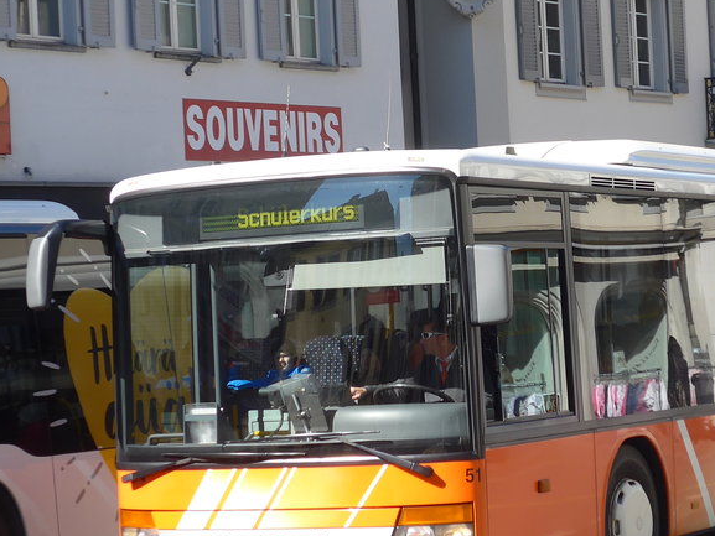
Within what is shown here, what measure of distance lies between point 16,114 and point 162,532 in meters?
9.96

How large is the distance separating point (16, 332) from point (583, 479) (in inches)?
174

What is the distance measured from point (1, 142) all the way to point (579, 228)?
31.7ft

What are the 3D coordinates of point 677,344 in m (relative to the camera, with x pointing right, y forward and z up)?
(2.12, 13.35, -0.51)

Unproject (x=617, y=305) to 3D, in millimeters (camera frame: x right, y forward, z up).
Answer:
(1622, 12552, -233)

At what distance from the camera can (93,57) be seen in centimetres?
2165

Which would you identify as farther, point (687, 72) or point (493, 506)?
point (687, 72)

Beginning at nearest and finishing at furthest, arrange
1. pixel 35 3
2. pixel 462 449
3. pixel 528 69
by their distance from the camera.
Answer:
pixel 462 449 → pixel 35 3 → pixel 528 69

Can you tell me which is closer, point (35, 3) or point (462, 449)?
point (462, 449)

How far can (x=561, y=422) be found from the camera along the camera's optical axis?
1184cm

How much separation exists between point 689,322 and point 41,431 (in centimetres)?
458

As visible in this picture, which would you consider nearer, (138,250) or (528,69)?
(138,250)

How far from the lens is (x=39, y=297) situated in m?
11.6

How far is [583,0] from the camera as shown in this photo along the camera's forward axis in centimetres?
2894

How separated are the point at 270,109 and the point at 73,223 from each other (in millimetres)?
11675

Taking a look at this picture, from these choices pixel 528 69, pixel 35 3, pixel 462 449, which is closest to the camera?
pixel 462 449

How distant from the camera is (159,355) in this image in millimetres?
11689

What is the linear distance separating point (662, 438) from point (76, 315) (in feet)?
14.3

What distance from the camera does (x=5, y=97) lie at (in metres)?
20.5

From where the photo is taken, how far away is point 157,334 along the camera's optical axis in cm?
1168

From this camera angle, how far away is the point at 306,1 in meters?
24.4

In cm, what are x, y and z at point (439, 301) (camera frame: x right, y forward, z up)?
(44, 1091, -18)

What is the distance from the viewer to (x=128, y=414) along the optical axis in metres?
11.9
